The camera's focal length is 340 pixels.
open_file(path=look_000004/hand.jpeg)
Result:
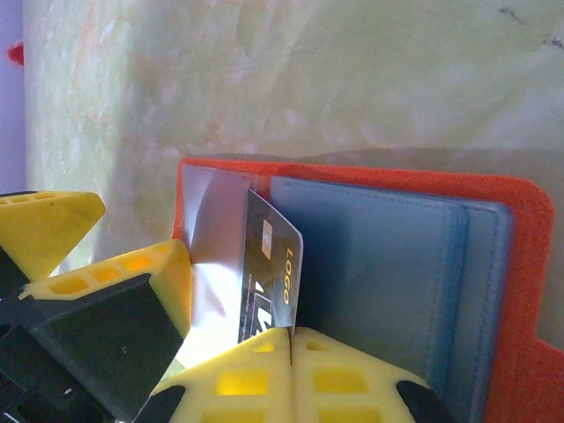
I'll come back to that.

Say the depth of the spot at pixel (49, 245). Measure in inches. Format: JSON {"estimate_in": 8.0}
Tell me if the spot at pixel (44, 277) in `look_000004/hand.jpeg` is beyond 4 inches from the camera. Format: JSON {"estimate": true}
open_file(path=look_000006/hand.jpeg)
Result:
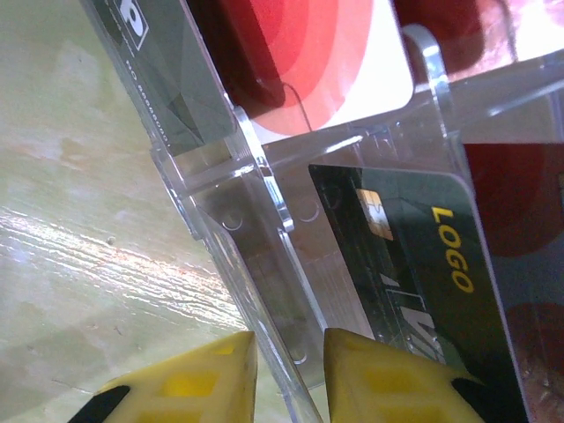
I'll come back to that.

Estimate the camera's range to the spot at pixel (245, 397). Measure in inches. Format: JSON {"estimate_in": 2.9}
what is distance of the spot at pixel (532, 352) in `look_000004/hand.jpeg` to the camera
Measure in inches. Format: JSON {"estimate_in": 2.7}
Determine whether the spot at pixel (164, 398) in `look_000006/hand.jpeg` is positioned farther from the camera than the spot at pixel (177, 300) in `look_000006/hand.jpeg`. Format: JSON {"estimate": false}
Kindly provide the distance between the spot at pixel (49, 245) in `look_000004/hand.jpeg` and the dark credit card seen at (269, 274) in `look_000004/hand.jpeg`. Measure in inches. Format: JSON {"estimate_in": 6.4}
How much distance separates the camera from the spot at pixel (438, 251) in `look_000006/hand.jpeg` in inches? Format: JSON {"estimate_in": 2.4}
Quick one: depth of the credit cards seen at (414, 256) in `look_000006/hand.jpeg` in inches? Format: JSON {"estimate_in": 2.7}
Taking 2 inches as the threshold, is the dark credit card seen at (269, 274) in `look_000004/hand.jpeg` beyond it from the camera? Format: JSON {"estimate": true}
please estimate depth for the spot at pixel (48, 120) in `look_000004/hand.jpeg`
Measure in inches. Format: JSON {"estimate_in": 14.0}
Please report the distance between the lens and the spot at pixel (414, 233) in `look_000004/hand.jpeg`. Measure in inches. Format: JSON {"estimate_in": 3.1}
